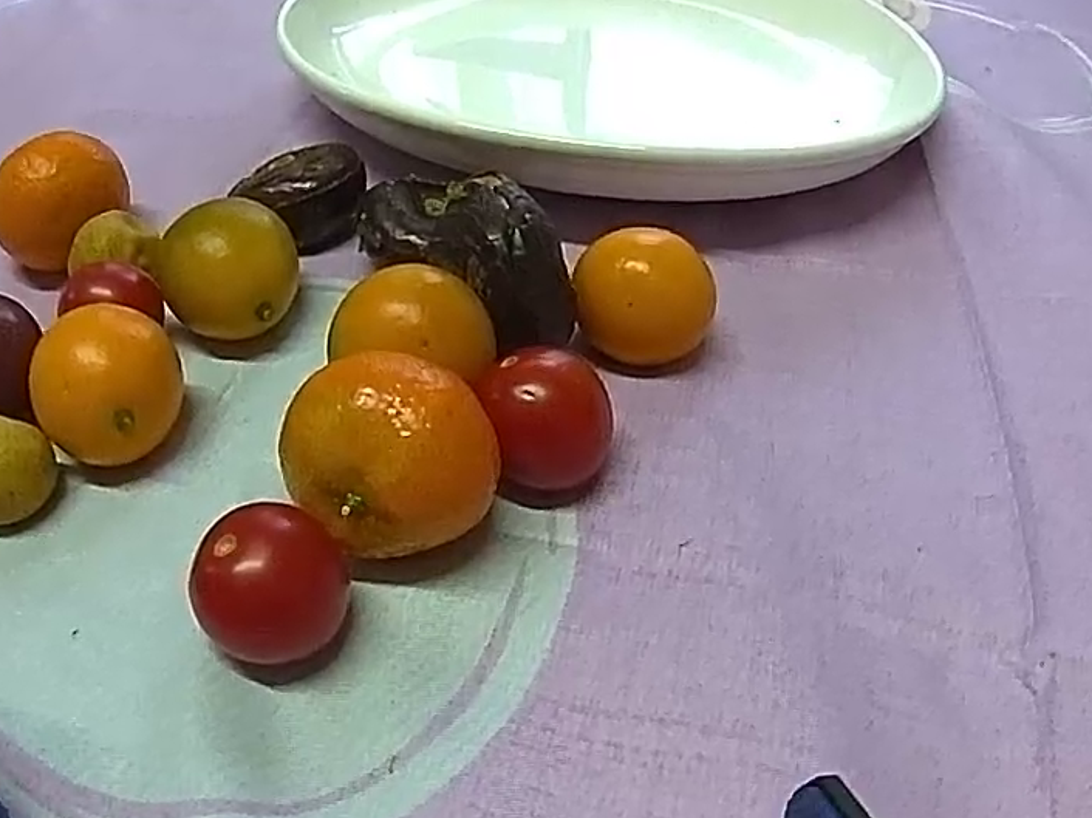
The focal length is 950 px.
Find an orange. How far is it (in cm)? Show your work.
Position in the image: (392, 455)
Edge pixels: (340, 358), (436, 550)
Span in the image = sqrt((436 - 340)**2 + (550 - 358)**2) = 215 px
Actual span ~ 4.1 cm
Distance = focal length * actual span / span in the image = 950 * 4.1 / 215 = 18.1 cm
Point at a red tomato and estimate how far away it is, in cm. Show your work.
Position in the image: (271, 586)
Edge pixels: (214, 524), (328, 653)
Span in the image = sqrt((328 - 214)**2 + (653 - 524)**2) = 172 px
Actual span ~ 3.1 cm
Distance = focal length * actual span / span in the image = 950 * 3.1 / 172 = 17.1 cm
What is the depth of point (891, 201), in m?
0.279
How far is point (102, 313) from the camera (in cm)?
21.2
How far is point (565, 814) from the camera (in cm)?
15.8
